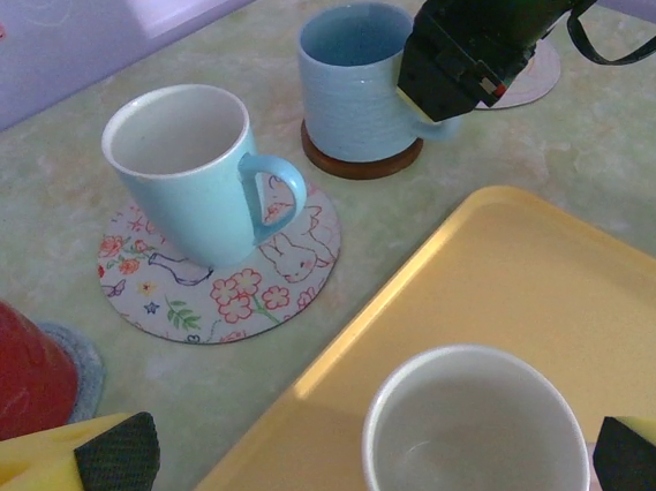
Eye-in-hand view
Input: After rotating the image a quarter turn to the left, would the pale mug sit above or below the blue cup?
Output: below
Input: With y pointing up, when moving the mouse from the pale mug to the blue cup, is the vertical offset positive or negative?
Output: positive
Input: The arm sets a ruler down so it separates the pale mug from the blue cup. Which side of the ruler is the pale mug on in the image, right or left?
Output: left
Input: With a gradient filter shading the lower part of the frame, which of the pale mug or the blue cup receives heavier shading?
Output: the pale mug
